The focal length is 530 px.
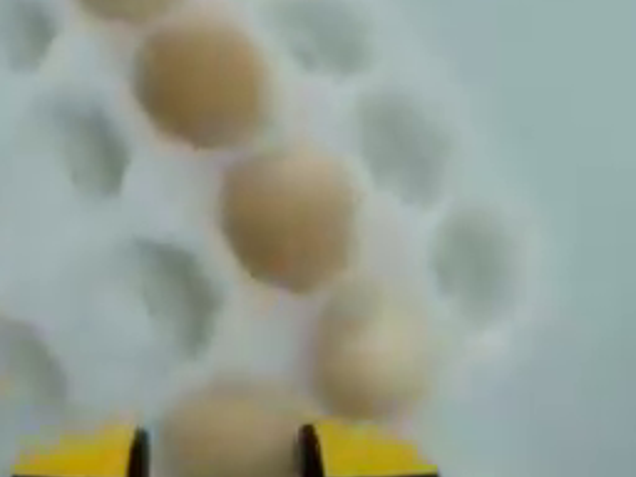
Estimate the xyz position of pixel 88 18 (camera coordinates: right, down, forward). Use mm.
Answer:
(-75, -73, 150)

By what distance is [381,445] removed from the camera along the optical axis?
0.335 ft

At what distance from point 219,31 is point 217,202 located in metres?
0.055

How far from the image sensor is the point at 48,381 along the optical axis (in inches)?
5.68

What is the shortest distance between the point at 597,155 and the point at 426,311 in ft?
0.543

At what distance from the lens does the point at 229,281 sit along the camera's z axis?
150mm

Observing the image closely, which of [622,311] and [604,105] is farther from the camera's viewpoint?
[604,105]

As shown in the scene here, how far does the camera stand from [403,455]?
0.099 meters

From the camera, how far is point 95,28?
0.151m

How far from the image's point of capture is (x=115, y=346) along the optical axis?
0.147 meters

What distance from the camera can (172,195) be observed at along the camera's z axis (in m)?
0.150

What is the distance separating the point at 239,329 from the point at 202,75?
0.077m

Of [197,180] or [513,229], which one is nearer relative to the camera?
[197,180]

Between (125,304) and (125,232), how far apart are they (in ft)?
0.073

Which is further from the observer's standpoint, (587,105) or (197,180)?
(587,105)

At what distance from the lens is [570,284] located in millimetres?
236

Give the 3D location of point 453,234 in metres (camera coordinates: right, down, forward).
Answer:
(0.053, -0.001, 0.199)

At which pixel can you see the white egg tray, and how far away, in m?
(21, 155), 0.139 m
